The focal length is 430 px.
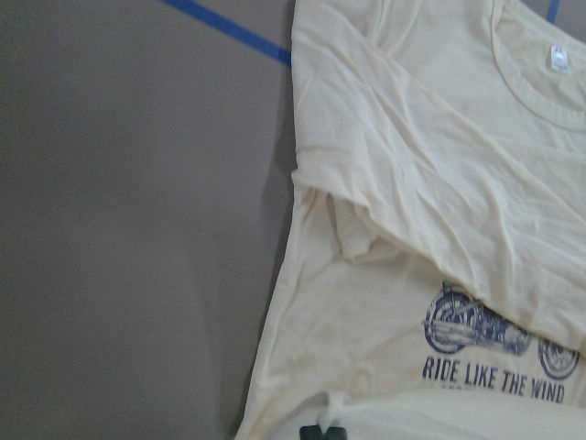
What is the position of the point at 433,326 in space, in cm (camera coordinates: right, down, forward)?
(11.2, 8.3, 34.0)

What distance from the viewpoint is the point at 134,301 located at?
27.0 centimetres

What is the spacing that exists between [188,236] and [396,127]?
0.571ft

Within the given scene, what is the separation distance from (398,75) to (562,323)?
267 millimetres

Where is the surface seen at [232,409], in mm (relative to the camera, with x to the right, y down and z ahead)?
(-42, 127, 289)

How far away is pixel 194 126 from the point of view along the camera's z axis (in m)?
0.28

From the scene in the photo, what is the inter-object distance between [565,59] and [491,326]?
25.4 centimetres

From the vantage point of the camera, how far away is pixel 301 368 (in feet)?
1.00

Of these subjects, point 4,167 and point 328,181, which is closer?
point 4,167

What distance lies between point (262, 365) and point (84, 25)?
248 millimetres

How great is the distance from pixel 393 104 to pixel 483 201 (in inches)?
4.59

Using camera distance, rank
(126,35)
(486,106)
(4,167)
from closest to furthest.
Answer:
(4,167) → (126,35) → (486,106)

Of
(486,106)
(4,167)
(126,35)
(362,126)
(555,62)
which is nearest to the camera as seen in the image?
(4,167)

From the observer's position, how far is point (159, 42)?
0.28 metres

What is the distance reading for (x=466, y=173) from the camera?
1.134ft

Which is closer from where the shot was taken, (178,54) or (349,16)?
(178,54)

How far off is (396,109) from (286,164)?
0.09m

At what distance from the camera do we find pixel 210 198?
28.6 cm

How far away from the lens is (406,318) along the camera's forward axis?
33.2 cm

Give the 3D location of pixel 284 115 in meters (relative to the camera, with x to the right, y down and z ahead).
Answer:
(-0.006, -0.076, 0.303)

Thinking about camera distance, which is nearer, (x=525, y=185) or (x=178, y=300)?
(x=178, y=300)

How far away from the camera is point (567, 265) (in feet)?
1.27

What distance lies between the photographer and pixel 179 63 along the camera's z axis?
280 mm
